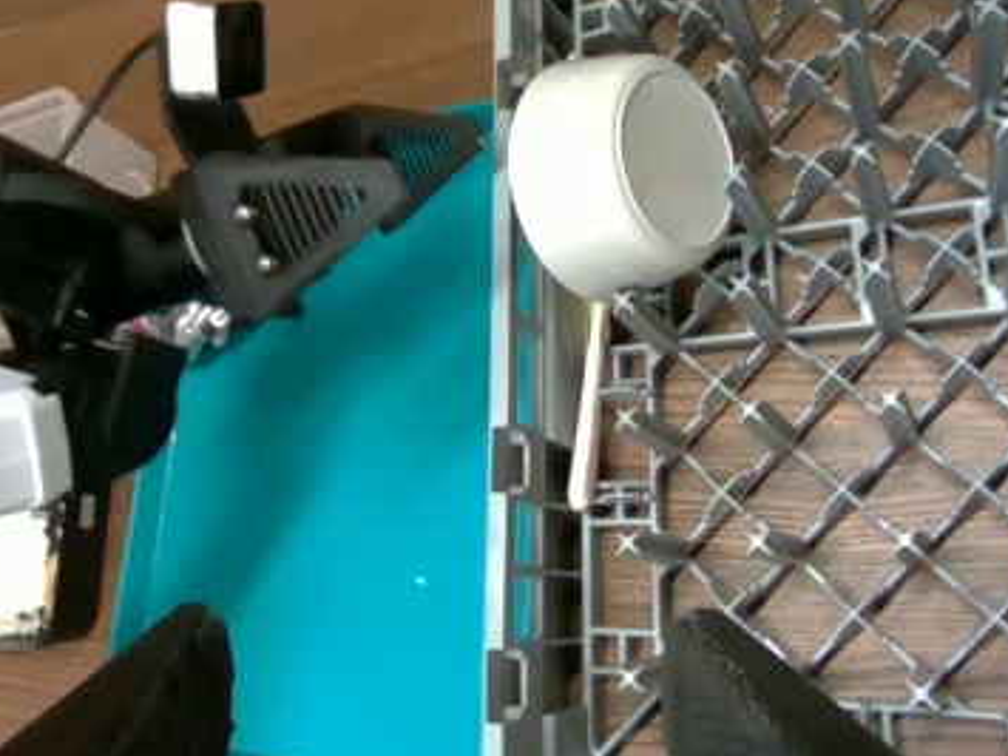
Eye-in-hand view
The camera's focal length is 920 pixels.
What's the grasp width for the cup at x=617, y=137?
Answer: 10.4 cm
